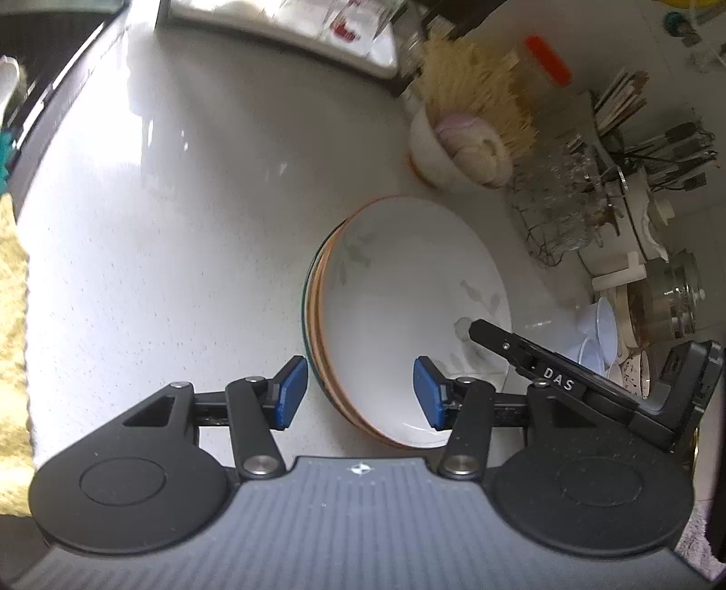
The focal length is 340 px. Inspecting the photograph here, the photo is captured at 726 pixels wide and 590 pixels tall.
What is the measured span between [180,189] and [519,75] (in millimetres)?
454

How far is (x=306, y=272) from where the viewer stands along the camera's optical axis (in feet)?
0.813

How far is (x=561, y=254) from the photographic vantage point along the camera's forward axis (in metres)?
0.495

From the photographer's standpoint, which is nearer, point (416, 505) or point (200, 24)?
point (416, 505)

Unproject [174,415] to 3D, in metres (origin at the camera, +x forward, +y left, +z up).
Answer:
(0.073, 0.048, -0.033)

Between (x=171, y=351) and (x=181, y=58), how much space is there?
0.829ft

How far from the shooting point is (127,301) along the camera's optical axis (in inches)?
6.78

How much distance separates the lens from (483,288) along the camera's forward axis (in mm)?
289

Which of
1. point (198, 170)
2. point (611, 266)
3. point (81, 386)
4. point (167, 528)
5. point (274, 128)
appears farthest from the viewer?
point (611, 266)

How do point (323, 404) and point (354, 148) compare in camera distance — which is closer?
point (323, 404)

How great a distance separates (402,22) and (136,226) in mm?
429

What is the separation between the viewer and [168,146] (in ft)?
0.679

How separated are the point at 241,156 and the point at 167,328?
140 millimetres

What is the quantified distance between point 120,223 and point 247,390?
0.551 feet

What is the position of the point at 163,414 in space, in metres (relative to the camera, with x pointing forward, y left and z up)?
(0.078, 0.055, -0.036)

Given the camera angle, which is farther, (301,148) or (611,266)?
(611,266)

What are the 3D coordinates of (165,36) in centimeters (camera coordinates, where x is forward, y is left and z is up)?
(21.7, 18.8, 23.7)

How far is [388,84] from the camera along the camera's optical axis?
349mm

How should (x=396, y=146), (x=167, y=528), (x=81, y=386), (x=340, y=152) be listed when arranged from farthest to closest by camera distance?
(x=396, y=146) → (x=340, y=152) → (x=81, y=386) → (x=167, y=528)

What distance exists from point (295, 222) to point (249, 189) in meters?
0.043

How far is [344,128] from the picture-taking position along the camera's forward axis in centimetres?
30.3

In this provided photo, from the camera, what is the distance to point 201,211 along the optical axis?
0.213 metres

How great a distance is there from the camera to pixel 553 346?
422 mm
